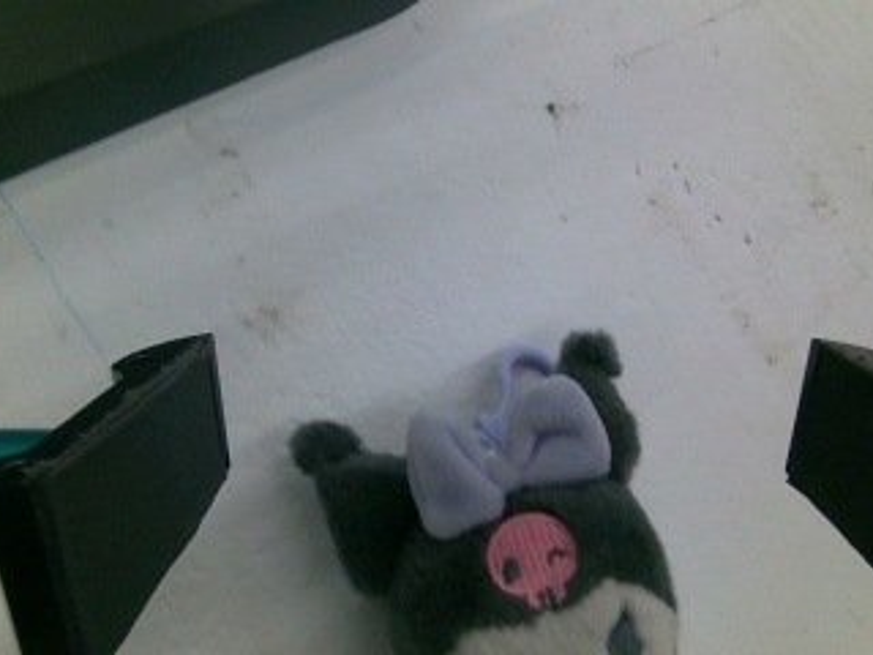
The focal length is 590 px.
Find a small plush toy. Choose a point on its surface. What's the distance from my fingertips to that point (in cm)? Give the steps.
Where the fingertips would meet: at (498, 366), depth ≈ 11.4 cm
Small plush toy: at (492, 530), depth ≈ 12.8 cm
Ahead = object depth - fingertip depth = 12.8 - 11.4 = 1.4 cm
Right of the fingertips ≈ 0.0 cm
Down from the fingertips ≈ 3.7 cm
Total distance = √(ahead² + right² + down²) = √(1.4² + 0.0² + 3.7²) = 4.0 cm
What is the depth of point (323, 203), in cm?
18.7
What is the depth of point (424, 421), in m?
0.137
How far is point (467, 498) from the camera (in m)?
0.130
